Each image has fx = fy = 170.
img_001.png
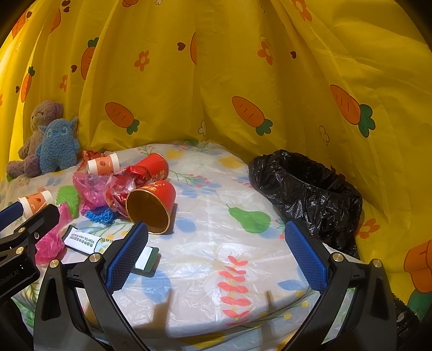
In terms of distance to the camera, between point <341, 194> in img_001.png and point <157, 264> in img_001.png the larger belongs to point <341, 194> in img_001.png.
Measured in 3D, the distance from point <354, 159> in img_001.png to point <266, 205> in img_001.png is 26.1 cm.
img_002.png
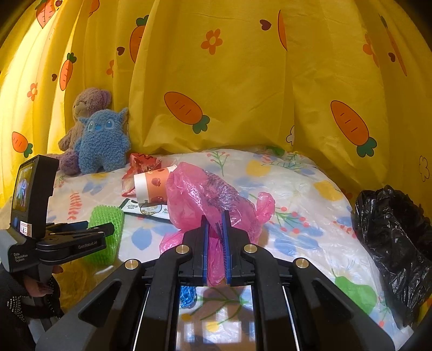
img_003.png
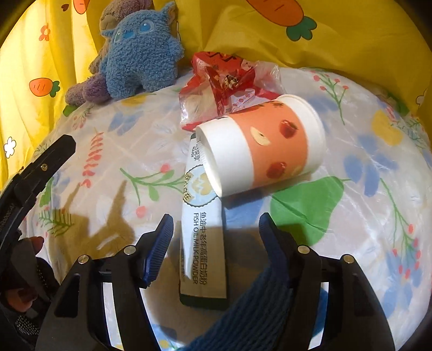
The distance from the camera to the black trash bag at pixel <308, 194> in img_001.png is 28.4 cm.
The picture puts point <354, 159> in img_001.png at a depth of 30.0 cm.
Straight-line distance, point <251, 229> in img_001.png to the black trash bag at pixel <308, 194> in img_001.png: 13.2 cm.
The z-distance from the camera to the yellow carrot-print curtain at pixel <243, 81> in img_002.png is 36.2 cm.
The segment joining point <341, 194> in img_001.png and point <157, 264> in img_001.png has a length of 35.0 cm.
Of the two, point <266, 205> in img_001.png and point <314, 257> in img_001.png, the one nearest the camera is point <314, 257> in img_001.png.
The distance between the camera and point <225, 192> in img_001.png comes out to 36.5 cm.
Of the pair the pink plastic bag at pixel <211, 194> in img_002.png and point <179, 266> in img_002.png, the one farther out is the pink plastic bag at pixel <211, 194> in img_002.png.
